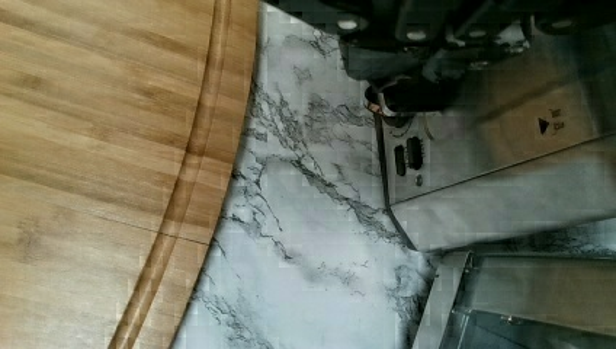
From where this photo was taken, how far away is the spot at pixel 442,322 (centimetres)? 21.6 centimeters.
Please report the distance between the lens and the spot at pixel 545,192. Answer in centimetres. 15.4 centimeters.
Is it the case that the spot at pixel 3,191 is closer to the camera than the spot at pixel 541,239? Yes.
Estimate, in the real 3D scene, the distance from the spot at pixel 541,239 to the spot at pixel 374,274. Answer in centimetres. 12.6 centimeters.
Along the viewing direction, how far away is the spot at pixel 374,274 (centimetres)? 26.7 centimeters.
Say the depth of the spot at pixel 339,309. Answer in centimetres. 25.7 centimeters.
